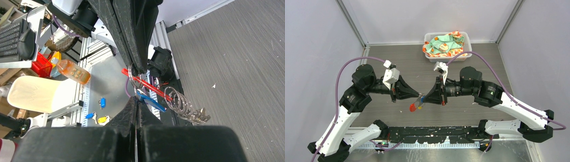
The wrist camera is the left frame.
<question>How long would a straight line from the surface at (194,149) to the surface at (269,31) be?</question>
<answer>24.6 in</answer>
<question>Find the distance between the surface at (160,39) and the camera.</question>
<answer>27.8 in</answer>
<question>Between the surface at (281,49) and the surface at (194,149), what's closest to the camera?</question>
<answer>the surface at (194,149)</answer>
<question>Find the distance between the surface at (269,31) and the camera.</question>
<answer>19.1 in</answer>
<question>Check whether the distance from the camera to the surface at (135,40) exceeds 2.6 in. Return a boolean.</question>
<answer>true</answer>
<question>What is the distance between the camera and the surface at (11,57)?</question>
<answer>20.8 in</answer>
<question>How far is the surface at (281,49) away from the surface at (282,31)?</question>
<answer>2.5 in</answer>
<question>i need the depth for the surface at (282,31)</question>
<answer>18.4 in</answer>
